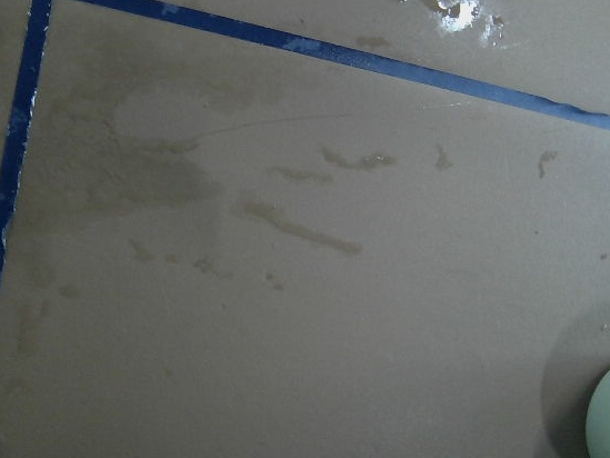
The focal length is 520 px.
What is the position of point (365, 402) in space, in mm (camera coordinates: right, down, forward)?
(36, 103, 303)

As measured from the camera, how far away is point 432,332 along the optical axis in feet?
1.024

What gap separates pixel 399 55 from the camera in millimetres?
310

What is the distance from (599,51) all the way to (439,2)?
11.6cm

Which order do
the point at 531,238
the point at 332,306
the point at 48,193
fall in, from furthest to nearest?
the point at 531,238 → the point at 332,306 → the point at 48,193

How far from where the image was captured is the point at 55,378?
0.271m

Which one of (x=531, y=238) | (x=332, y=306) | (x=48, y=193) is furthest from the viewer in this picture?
(x=531, y=238)

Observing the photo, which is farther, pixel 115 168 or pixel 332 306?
pixel 332 306

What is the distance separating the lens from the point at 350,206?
0.995 feet

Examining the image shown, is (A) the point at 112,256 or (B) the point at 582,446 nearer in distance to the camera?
(A) the point at 112,256

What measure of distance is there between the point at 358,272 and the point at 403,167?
69 mm

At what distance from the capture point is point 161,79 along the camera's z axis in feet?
0.932

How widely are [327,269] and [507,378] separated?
136 millimetres

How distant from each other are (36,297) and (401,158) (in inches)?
8.49

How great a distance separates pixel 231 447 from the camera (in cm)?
28.8

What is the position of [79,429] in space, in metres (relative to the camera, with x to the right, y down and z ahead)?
(-0.119, 0.106, 0.273)

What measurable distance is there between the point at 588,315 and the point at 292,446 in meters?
0.208

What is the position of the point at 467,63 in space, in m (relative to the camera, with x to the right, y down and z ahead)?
(0.100, -0.102, 0.319)

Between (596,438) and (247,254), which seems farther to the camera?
(596,438)

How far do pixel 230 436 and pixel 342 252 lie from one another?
121 mm

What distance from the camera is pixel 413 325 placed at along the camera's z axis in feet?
1.016

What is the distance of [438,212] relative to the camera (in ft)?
1.030

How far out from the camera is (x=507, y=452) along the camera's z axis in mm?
320
